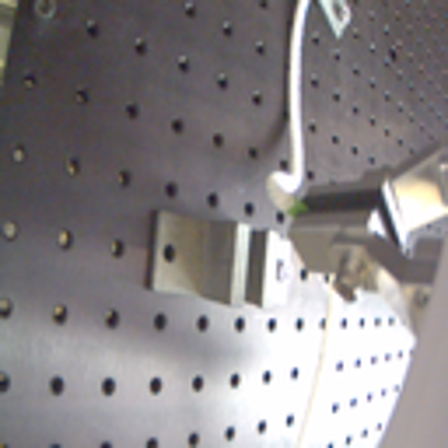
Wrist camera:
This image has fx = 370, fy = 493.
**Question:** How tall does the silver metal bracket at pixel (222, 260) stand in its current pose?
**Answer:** 0.029 metres

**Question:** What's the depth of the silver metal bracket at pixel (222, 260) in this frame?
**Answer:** 0.171 metres

